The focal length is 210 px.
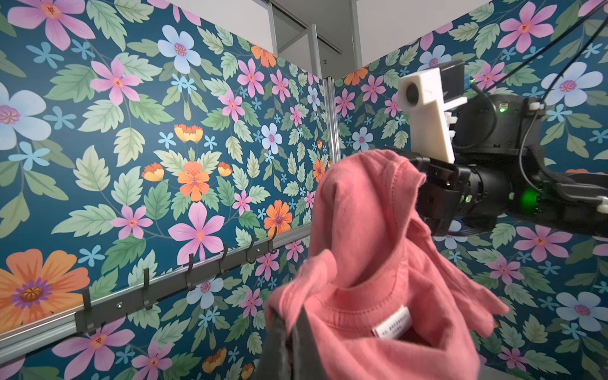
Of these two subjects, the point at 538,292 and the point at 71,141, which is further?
the point at 538,292

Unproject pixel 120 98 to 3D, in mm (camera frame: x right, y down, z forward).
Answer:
(-313, -161, 387)

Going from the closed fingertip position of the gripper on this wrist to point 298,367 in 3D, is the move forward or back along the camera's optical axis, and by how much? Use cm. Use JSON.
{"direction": "back", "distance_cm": 3.5}

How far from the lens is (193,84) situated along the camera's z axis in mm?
482

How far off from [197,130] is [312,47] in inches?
29.57

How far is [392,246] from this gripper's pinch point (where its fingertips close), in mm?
107

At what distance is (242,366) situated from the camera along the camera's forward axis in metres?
0.558

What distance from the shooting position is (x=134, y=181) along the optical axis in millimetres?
400

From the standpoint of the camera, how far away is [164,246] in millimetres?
436

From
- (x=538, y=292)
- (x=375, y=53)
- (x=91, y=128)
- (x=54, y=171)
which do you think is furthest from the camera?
(x=375, y=53)

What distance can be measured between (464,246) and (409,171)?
2.222 ft

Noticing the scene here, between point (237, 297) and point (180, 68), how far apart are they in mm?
531

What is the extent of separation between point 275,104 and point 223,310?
0.568m

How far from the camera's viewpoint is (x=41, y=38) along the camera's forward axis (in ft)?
1.044

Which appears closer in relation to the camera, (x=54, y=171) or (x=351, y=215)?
(x=351, y=215)

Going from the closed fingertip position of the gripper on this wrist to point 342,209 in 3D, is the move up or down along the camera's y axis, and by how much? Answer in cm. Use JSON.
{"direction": "up", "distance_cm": 3.7}

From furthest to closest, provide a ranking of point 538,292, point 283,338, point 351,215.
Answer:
point 538,292 > point 351,215 > point 283,338

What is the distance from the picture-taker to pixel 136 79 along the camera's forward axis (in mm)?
404

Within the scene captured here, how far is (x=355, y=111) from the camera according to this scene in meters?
0.842

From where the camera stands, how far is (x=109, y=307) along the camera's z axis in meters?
0.343

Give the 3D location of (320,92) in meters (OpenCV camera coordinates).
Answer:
(0.115, -0.383, 0.868)

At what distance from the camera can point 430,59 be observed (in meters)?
0.647

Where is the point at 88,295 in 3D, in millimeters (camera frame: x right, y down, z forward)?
(-290, 138, 302)

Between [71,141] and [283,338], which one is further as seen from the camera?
[71,141]

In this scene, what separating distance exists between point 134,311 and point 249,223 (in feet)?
0.957

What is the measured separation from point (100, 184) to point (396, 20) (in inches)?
38.35

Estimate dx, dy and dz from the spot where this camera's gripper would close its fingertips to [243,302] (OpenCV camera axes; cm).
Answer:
(-13.0, 22.9, 48.0)
